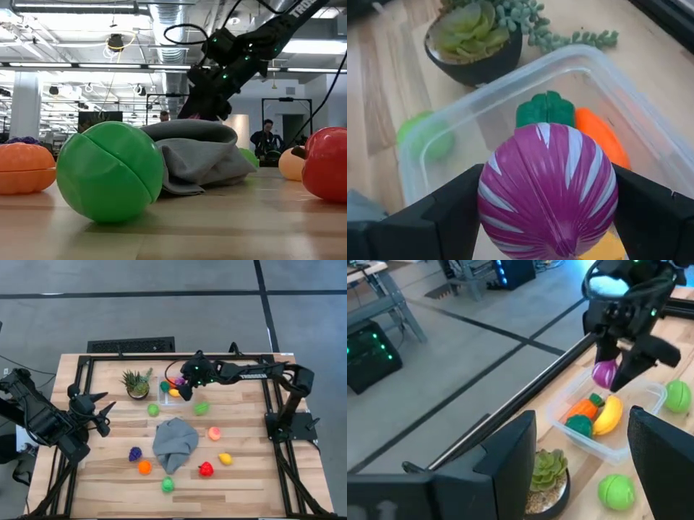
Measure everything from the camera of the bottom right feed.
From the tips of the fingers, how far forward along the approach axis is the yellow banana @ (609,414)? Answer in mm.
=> 346 mm.
